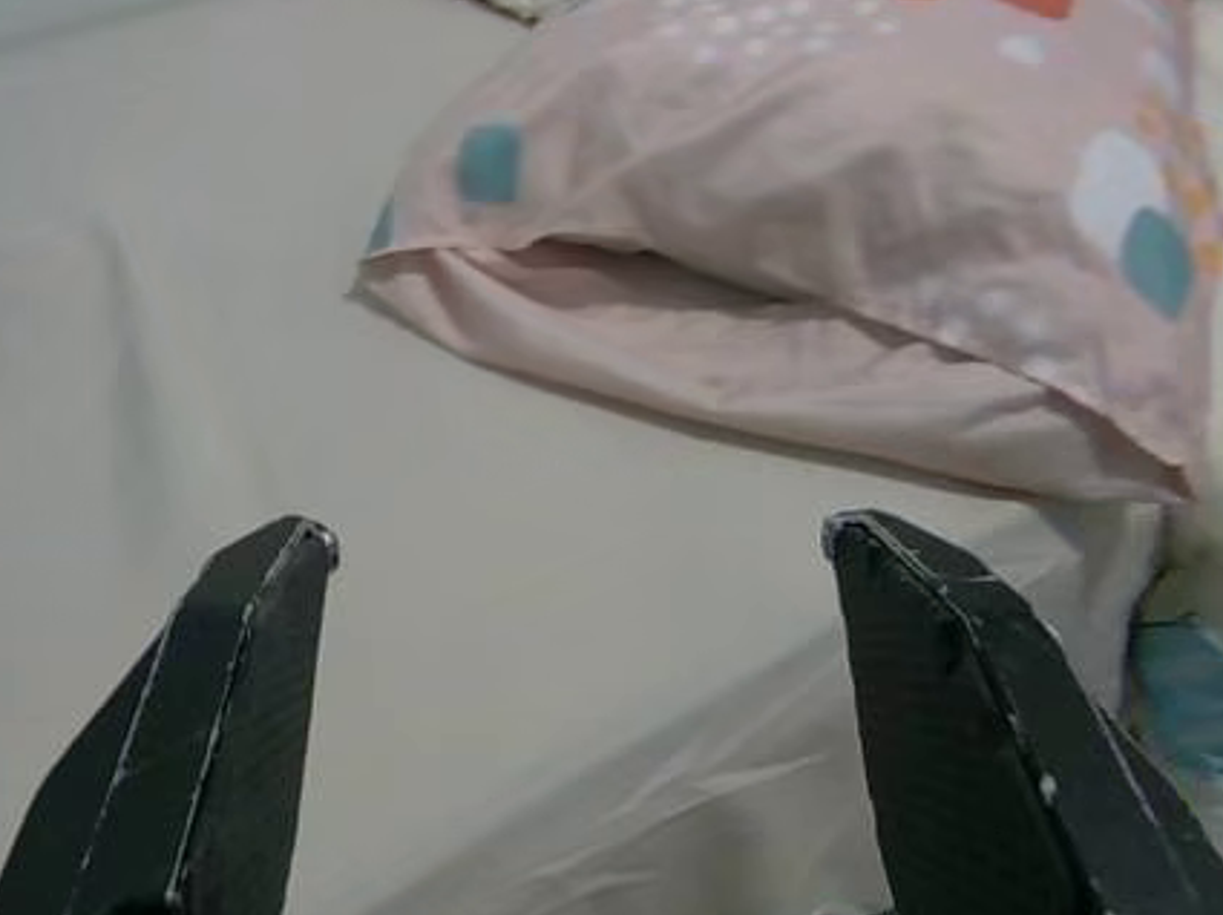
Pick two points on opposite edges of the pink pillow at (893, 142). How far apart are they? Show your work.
Real size ~ 36.1 cm
Edges: (507, 60), (1216, 212)
Size in the image = sqrt((1216 - 507)**2 + (212 - 60)**2) = 725 px
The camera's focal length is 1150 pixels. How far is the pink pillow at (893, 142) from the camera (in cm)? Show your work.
Depth = focal length * real size / size in the image = 1150 * 36.1 / 725 = 57.3 cm
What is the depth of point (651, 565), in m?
0.503
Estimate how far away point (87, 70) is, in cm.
89.7
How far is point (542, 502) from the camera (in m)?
0.527
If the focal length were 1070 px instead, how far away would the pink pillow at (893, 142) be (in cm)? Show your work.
Depth = focal length * real size / size in the image = 1070 * 36.1 / 725 = 53.3 cm
